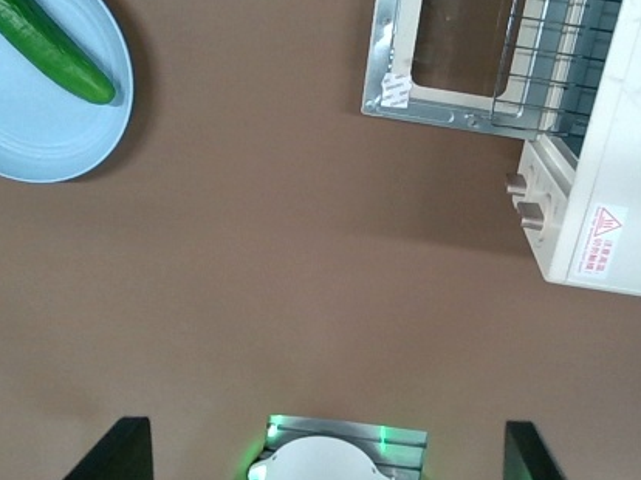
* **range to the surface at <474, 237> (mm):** 623
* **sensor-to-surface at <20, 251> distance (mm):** 700
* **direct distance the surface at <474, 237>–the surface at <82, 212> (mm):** 423
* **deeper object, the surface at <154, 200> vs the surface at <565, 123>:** surface at <154, 200>
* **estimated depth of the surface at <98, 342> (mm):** 740
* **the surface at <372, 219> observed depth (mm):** 630
